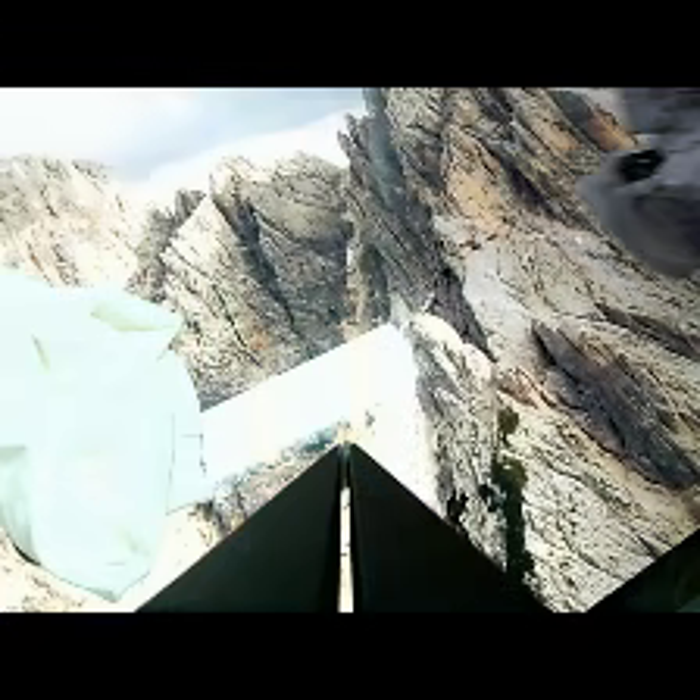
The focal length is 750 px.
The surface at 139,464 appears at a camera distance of 59.3 cm.
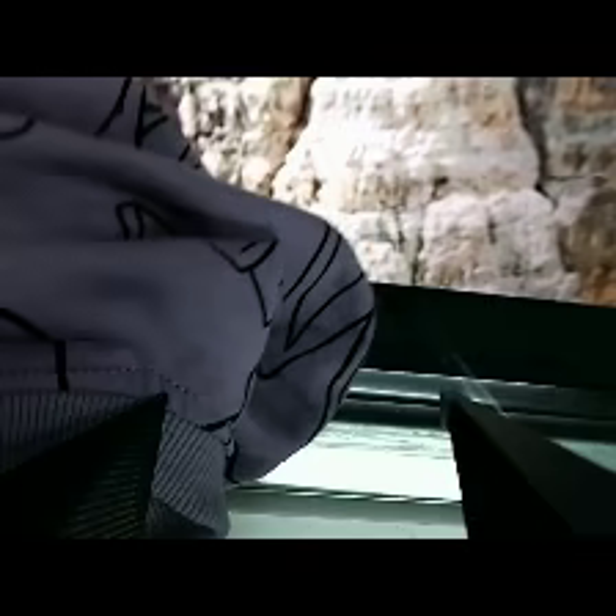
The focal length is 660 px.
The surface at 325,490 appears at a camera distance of 29.3 cm.
